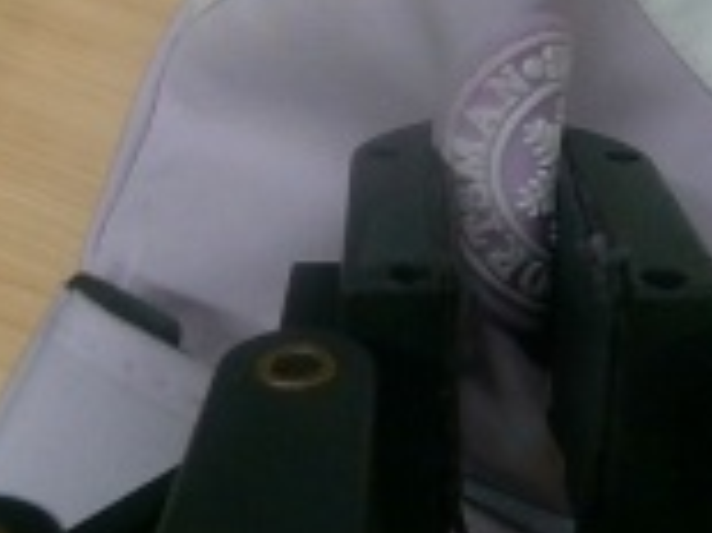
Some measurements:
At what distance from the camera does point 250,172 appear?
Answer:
11.7 centimeters, roughly.
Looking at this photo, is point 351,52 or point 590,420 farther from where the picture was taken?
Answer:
My answer is point 351,52.
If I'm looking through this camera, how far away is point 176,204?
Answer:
11.9 centimeters, roughly.
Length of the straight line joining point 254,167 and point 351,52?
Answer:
I'd say 2.0 centimeters.
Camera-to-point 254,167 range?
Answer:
11.6 centimeters.
